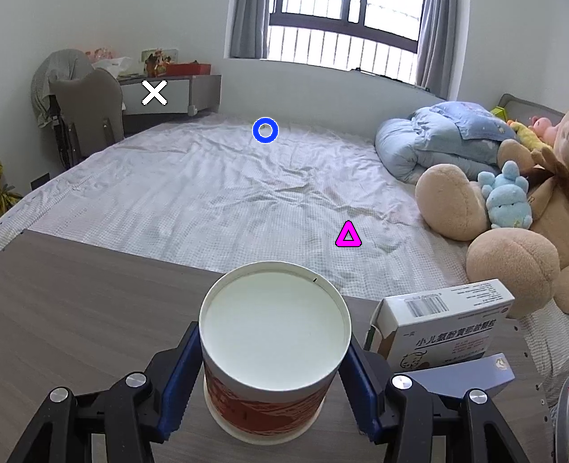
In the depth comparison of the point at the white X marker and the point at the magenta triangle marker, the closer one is the point at the magenta triangle marker.
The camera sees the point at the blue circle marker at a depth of 52 inches.
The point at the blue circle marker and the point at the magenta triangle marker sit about 36 inches from each other.
